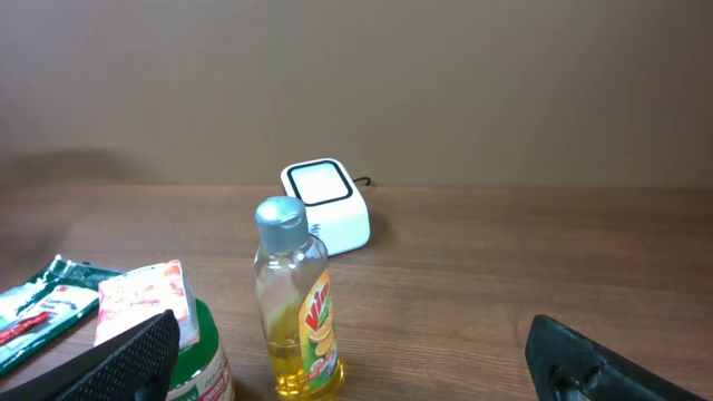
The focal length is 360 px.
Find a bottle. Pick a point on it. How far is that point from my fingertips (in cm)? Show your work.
Where the fingertips would meet: pixel (352, 332), depth ≈ 9.5 cm
Bottle: pixel (293, 293), depth ≈ 22.8 cm
Forward = object depth - fingertip depth = 22.8 - 9.5 = 13.3 cm
Right of the fingertips ≈ -3.7 cm
Down from the fingertips ≈ 2.4 cm
Straight-line distance = √(forward² + right² + down²) = √(13.3² + (-3.7)² + 2.4²) = 14.0 cm
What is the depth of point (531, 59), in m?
0.503
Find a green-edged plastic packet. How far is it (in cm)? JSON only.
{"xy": [46, 305], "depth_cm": 38.5}
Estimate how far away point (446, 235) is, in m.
0.482
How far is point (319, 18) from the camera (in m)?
0.531
